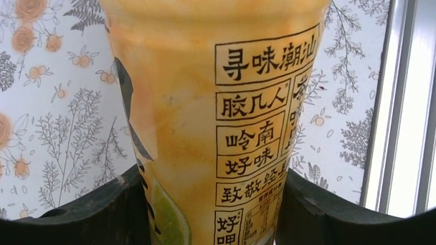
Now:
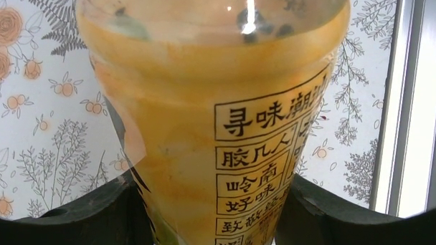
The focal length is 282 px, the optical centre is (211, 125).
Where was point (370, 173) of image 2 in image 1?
[365, 141]
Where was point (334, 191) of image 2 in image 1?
[331, 157]
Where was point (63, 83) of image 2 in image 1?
[81, 55]
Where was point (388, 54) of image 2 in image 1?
[384, 29]
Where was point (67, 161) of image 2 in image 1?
[81, 126]
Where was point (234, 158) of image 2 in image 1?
moved
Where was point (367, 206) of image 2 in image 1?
[362, 174]
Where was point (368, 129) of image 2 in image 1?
[364, 99]
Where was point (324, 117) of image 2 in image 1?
[322, 88]
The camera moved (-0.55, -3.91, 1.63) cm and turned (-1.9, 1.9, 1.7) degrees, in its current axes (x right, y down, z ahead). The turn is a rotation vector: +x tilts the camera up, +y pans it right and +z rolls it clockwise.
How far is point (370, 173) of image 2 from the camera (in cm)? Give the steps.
In image 1: (365, 141)
Lens distortion: small
With the camera's turn undone = (365, 141) rotated by (1.9, -1.9, -1.7) degrees = (353, 127)
Parallax in y = 127 - 173 = -46 px
Pixels from centre = 127 - 125 = 2 px
Depth = (focal length * move down - pixels from centre * move ahead) / parallax = (282 * (-3.91) - 2 * 1.63) / (-46) = (-1102.62 - 3.26) / (-46) = -1105.88 / (-46) = 24.0 cm
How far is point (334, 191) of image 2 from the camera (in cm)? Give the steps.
In image 1: (331, 157)
Lens distortion: small
With the camera's turn undone = (331, 157) rotated by (1.9, -1.9, -1.7) degrees = (321, 144)
Parallax in y = 144 - 191 = -47 px
Pixels from centre = 144 - 125 = 19 px
Depth = (focal length * move down - pixels from centre * move ahead) / parallax = (282 * (-3.91) - 19 * 1.63) / (-47) = (-1102.62 - 30.97) / (-47) = -1133.59 / (-47) = 24.1 cm
